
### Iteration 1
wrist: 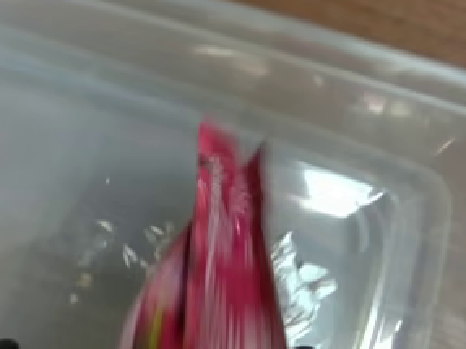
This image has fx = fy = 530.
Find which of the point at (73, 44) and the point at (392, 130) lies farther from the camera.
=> point at (73, 44)

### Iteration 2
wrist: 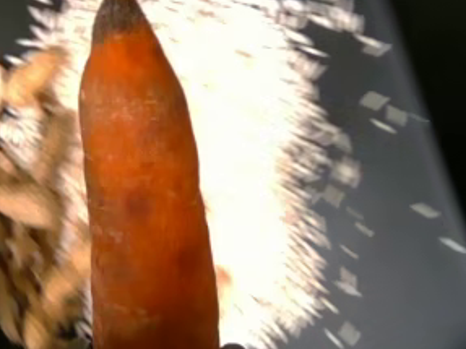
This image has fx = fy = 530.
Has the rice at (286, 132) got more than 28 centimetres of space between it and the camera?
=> No.
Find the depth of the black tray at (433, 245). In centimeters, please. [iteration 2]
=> 20.7
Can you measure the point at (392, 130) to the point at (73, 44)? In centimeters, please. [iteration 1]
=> 17.5
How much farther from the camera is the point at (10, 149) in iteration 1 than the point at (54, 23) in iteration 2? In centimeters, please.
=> 10.3
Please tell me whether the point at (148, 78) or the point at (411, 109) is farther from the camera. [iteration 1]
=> point at (148, 78)
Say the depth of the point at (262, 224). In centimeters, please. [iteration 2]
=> 19.6
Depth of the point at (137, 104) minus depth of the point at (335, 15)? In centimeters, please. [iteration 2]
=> -11.7
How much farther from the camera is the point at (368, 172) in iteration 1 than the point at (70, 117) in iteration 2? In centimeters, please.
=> 11.4
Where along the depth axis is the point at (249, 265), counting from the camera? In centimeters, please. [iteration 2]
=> 19.6
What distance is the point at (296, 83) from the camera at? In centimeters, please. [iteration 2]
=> 19.5
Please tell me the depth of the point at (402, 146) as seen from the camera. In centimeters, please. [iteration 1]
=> 26.2
